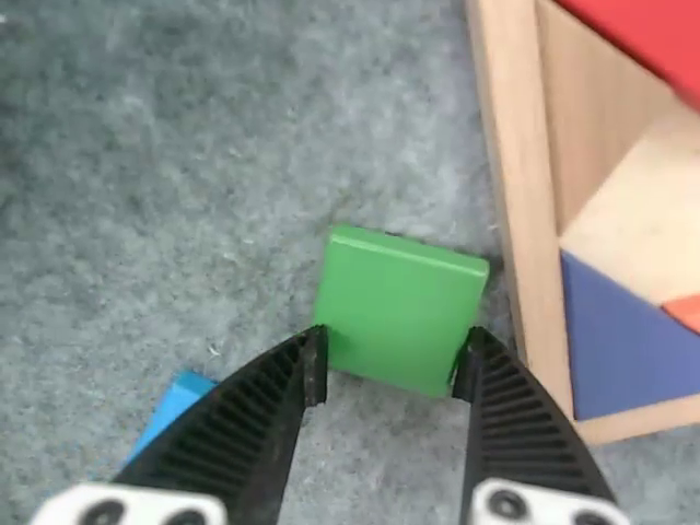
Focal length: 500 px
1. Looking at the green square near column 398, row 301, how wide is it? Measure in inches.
Close to 1.6 in.
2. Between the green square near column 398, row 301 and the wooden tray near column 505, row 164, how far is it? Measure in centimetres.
About 4.1 cm, straight-line.
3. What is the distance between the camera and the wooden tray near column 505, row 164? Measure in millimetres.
Close to 111 mm.
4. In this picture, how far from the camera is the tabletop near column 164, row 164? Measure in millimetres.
I'd say 112 mm.
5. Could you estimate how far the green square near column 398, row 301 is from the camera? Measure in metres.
0.124 m from the camera.
